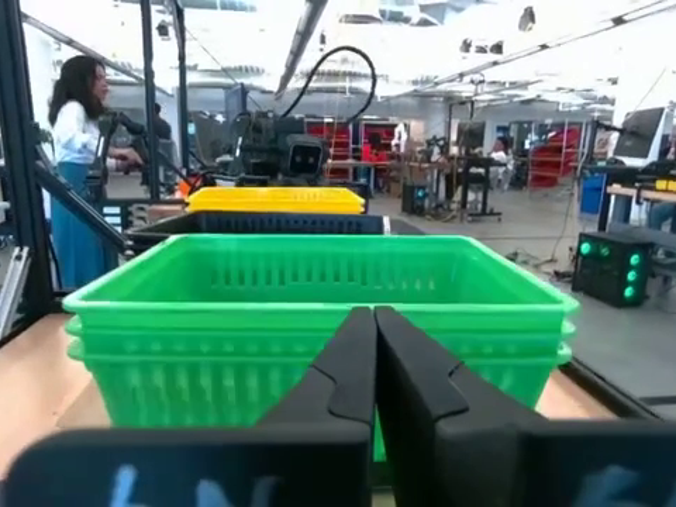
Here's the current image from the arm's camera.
Estimate the camera's range to point (611, 200). In metres, please. No need to be exact. Digits only.
3.8
How far from point (661, 220) is point (230, 51)? In metres, please. No need to be exact. Digits only.
4.7
Estimate depth: point (127, 80). In metres, please. No need to be exact. Digits only.
5.0
please estimate depth for point (197, 42)
In metres, please. No need to be exact. Digits only.
5.2
Please determine whether point (661, 220) is closer to the camera than point (475, 196).
yep
Distance from camera to point (230, 51) minus distance to point (117, 202): what is it? In metres, please. No need to be exact. Digits only.
3.2
What's the straight distance from point (197, 42) over to point (611, 200)? In metres, please. No need to be exact. Digits only.
4.6
